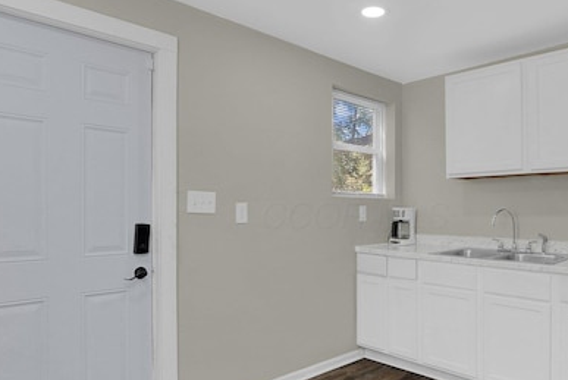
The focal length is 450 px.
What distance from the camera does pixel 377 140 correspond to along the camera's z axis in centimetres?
409

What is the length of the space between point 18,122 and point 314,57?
1973 mm

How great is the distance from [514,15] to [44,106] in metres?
2.61

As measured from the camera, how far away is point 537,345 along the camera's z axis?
96.1 inches

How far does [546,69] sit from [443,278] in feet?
5.13

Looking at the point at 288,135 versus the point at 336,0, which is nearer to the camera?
the point at 336,0

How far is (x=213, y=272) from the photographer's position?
282cm

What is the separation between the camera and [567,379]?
2.30m

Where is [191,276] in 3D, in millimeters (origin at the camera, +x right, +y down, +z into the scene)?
(-522, 513, 2721)

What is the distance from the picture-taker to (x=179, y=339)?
8.72 feet

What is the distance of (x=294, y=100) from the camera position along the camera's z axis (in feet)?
10.8

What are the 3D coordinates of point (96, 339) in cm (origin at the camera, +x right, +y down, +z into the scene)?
(-94, 78, 245)

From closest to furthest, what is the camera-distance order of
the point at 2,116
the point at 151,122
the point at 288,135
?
the point at 2,116 < the point at 151,122 < the point at 288,135

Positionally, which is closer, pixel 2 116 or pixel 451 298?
pixel 2 116

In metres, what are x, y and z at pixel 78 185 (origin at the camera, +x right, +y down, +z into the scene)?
(-1.00, -0.01, 2.43)

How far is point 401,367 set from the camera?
3.34 meters

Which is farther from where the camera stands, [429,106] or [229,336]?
[429,106]

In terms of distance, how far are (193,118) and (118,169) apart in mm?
514

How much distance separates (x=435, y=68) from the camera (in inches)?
144

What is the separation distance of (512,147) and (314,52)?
5.30ft

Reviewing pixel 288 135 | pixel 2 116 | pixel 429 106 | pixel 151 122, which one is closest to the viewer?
pixel 2 116

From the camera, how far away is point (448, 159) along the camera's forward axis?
11.1ft

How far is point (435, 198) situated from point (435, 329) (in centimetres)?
122
